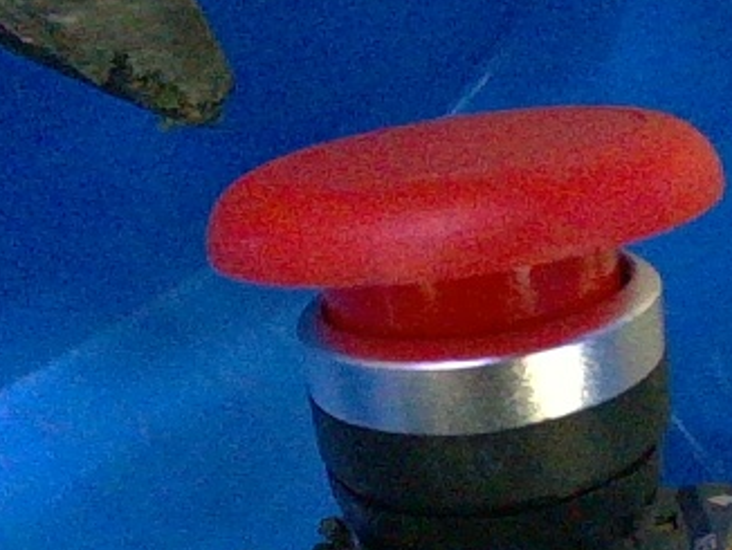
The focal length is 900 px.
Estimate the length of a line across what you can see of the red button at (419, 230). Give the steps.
True size ≈ 4.1 cm
Endpoints: (212, 257), (720, 193)
Apparent size = √((720 − 212)² + (257 − 193)²) = 512 px
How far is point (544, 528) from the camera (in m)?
0.071
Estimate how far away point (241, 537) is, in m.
0.312
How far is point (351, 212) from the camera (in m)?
0.064
